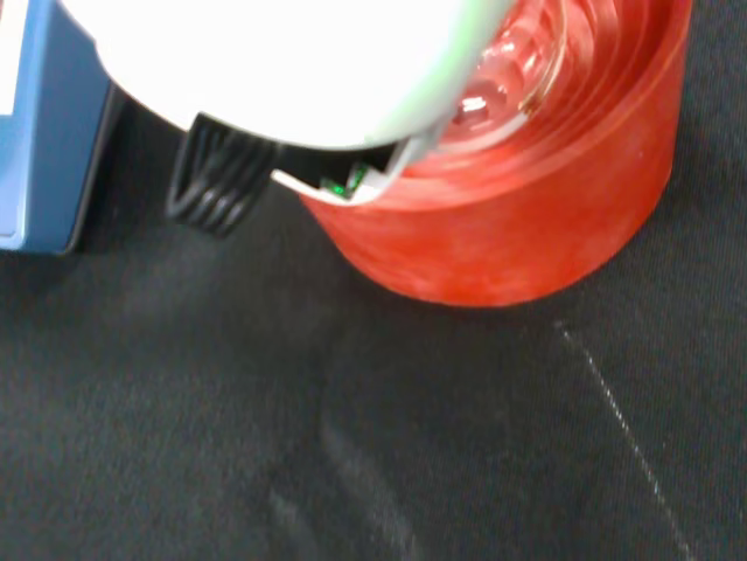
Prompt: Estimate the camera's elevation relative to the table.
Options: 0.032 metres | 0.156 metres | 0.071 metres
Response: 0.156 metres

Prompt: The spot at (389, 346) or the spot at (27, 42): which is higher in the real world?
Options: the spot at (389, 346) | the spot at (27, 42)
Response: the spot at (27, 42)

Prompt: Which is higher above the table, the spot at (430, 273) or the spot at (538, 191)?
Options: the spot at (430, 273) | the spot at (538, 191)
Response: the spot at (538, 191)

